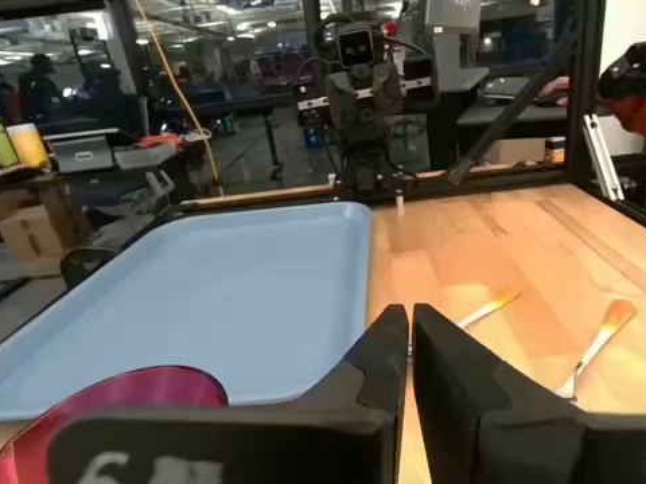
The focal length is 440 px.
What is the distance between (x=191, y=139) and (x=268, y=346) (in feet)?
7.578

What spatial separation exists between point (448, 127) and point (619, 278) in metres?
0.869

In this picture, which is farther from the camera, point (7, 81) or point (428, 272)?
point (7, 81)

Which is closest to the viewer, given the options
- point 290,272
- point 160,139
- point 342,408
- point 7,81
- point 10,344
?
point 342,408

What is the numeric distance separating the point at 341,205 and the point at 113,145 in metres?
1.814

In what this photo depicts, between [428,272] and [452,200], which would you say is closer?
[428,272]

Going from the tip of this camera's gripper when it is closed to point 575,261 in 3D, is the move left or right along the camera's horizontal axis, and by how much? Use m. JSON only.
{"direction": "right", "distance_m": 0.278}

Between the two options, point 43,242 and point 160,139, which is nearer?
point 160,139

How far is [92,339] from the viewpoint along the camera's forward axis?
0.484 m

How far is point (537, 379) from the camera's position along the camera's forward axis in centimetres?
32.6

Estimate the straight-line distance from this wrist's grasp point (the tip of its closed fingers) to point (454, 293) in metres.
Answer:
0.380

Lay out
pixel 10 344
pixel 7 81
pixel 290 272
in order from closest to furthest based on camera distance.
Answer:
pixel 10 344 < pixel 290 272 < pixel 7 81

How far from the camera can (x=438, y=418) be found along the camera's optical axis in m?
0.075

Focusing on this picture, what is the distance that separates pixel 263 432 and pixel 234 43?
3.941 m

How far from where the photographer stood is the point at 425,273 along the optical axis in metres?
0.519

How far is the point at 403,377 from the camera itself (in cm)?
6.8

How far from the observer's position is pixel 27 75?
333.2 cm

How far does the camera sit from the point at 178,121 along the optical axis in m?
3.322

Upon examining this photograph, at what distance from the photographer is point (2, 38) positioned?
3.254 metres

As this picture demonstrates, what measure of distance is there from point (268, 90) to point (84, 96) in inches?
53.27

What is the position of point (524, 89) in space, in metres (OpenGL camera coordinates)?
(0.344, 0.261, -0.713)

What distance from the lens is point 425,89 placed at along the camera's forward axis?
0.564 meters

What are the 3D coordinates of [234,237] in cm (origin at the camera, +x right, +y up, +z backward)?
(-13.8, 0.7, -70.9)

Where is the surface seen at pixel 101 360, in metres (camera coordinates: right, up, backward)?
(-0.214, -0.116, -0.444)

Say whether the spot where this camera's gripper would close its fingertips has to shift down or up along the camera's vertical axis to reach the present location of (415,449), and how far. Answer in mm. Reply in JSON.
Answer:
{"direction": "down", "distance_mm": 121}

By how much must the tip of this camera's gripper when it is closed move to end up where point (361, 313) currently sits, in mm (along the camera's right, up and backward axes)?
(17, -49, -308)

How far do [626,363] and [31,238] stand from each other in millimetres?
3835
